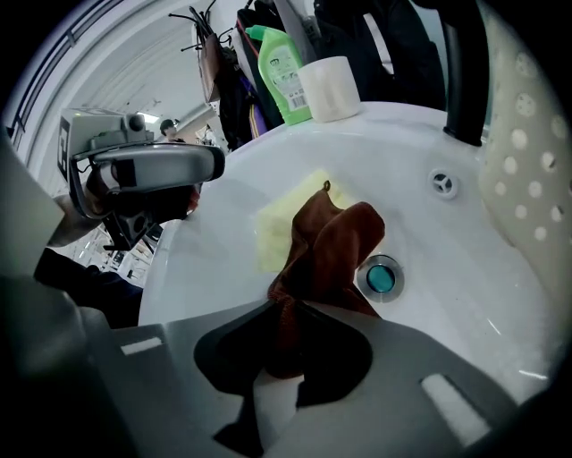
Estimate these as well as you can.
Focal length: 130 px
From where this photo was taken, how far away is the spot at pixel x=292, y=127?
It's 24.6cm away.
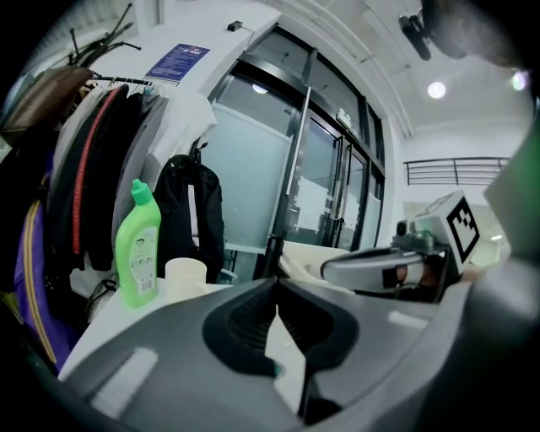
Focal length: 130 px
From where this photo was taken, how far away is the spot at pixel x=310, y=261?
It's 46.3cm away.
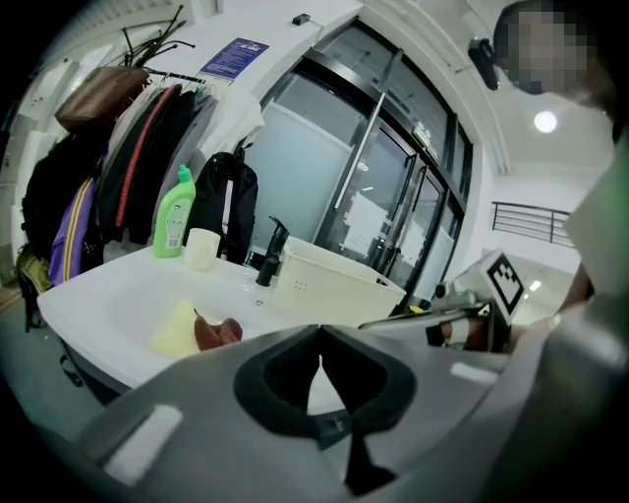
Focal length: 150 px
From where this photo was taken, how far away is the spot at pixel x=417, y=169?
It's 154.9cm away.
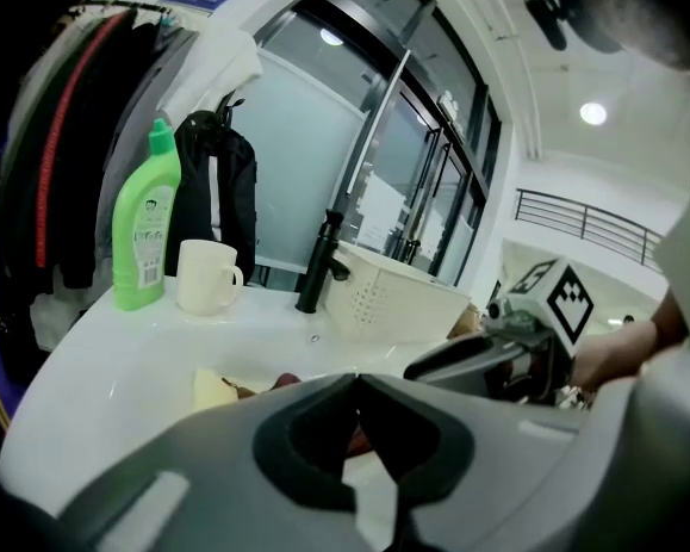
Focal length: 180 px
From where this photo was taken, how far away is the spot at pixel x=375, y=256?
It's 53.1cm away.
